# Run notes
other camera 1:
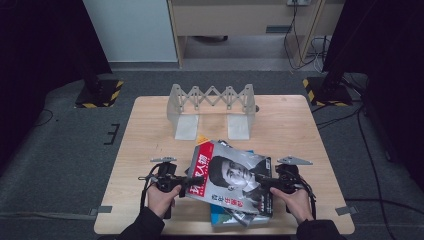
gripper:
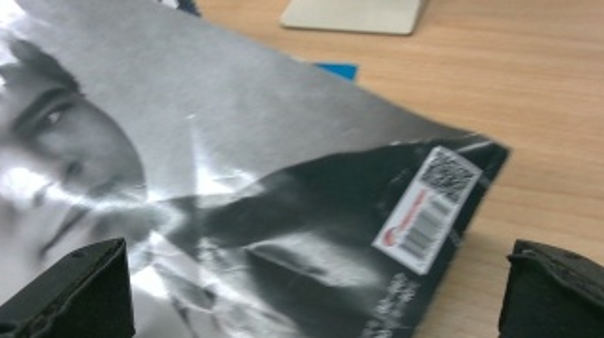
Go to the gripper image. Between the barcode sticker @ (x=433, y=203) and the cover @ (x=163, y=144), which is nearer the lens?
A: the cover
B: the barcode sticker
B
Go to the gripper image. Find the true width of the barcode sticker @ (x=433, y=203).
0.6 inches
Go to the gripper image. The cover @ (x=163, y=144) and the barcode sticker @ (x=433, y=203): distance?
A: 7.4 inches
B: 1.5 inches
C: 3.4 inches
C
